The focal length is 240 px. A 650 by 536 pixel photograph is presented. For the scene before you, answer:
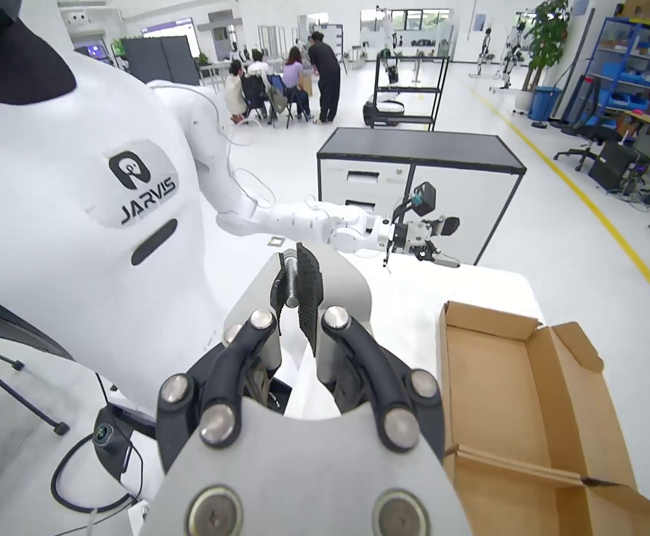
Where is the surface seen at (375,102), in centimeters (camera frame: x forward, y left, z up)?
(297.2, -75.7, 192.1)

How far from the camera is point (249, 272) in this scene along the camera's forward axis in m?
1.722

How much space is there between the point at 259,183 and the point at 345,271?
285.3 centimetres

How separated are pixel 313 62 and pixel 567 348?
4621mm

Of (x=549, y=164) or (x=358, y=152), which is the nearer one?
(x=358, y=152)

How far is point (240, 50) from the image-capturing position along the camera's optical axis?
511.5 centimetres

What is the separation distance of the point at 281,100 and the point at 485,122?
134.86 inches

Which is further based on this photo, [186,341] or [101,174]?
[186,341]

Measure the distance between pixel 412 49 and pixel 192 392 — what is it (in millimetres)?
7267

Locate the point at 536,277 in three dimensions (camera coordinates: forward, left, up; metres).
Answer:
(1.535, -1.483, -0.139)

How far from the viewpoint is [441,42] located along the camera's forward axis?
16.266 feet

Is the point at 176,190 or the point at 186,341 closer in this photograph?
the point at 176,190

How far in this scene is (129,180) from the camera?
0.738ft

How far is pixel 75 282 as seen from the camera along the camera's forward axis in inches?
8.25

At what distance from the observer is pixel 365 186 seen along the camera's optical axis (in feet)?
3.337

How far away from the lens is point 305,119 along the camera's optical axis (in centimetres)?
442.6

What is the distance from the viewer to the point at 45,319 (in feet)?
0.700

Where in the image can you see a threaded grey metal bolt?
[291,279]
